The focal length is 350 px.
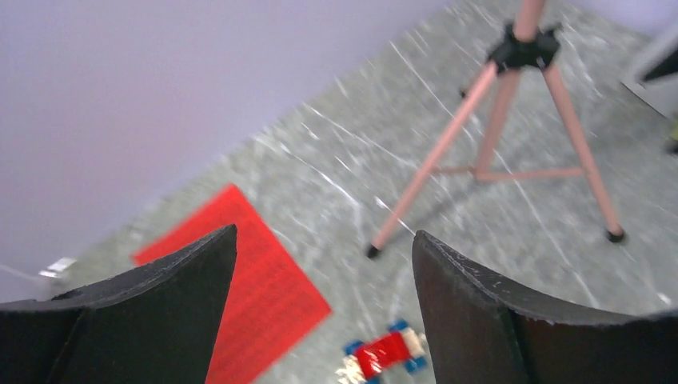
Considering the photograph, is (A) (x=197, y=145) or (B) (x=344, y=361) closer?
(B) (x=344, y=361)

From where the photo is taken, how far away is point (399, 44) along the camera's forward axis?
74.5 cm

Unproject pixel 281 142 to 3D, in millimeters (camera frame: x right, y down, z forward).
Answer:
(-110, -99, 665)

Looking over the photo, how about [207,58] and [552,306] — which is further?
[207,58]

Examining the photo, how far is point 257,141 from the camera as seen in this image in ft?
2.226

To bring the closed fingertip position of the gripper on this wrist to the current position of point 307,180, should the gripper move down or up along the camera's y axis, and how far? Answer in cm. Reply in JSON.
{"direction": "up", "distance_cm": 4.2}

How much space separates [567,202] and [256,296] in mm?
488

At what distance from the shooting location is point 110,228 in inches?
24.93

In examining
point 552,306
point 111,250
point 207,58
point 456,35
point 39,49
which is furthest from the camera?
point 456,35

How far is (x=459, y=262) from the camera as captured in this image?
104mm

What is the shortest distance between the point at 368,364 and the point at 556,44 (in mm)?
382

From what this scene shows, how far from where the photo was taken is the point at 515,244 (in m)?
0.495

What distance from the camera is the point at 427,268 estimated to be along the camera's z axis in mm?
124

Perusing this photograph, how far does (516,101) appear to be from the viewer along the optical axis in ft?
2.031

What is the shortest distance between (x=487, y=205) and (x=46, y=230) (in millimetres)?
717

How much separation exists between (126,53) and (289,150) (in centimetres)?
29.2

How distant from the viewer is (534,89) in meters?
0.625

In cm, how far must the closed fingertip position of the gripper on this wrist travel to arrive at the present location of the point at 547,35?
30.7

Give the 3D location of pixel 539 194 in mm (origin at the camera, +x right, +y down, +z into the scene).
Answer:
(308, 1, 525)

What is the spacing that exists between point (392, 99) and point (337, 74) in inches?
5.37

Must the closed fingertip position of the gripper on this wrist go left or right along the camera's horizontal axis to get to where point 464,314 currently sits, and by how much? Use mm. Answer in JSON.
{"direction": "right", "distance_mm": 38}

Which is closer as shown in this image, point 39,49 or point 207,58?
point 39,49

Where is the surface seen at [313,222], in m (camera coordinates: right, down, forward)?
(-0.040, 0.047, 0.568)

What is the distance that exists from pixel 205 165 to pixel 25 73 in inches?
11.61

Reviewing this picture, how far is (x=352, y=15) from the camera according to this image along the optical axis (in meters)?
0.655

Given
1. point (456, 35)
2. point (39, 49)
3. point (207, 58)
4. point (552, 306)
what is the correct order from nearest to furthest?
1. point (552, 306)
2. point (39, 49)
3. point (207, 58)
4. point (456, 35)

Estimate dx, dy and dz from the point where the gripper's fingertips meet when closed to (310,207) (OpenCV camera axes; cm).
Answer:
(-4.0, 0.5, 43.5)
